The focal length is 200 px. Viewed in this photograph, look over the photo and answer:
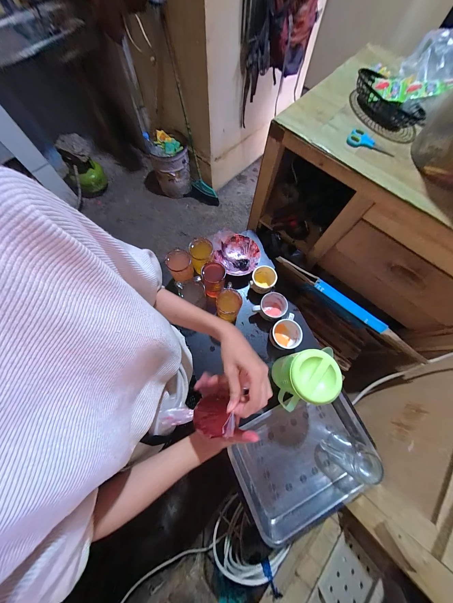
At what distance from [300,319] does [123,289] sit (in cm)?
57.5

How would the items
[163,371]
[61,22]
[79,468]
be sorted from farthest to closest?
[61,22] > [163,371] > [79,468]

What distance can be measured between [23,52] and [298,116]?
2.12m

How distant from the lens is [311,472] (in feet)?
1.76

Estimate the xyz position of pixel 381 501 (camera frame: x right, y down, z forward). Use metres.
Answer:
(0.355, 0.457, 0.457)

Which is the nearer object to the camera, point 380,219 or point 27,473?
point 27,473

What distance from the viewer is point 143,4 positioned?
115.3 cm

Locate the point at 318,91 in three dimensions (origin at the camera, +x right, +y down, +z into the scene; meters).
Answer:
(0.266, -0.605, 0.575)

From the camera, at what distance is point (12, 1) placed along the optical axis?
140.7 cm

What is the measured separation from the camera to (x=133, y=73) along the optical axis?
4.930 feet

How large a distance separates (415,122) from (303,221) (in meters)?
0.36

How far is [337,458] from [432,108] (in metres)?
0.96

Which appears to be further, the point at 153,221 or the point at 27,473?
the point at 153,221

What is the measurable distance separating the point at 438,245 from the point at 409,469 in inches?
21.63

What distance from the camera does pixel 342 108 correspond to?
538 mm

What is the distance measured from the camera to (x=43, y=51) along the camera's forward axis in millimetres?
1477

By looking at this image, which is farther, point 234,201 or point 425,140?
point 234,201

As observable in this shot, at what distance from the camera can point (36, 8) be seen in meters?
1.39

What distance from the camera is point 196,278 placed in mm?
580

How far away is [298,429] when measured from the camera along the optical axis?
22.46 inches

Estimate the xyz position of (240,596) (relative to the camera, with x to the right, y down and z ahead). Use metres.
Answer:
(0.055, 1.151, 0.778)

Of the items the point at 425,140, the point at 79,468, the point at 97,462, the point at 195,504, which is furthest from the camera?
the point at 195,504

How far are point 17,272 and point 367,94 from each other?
2.820ft
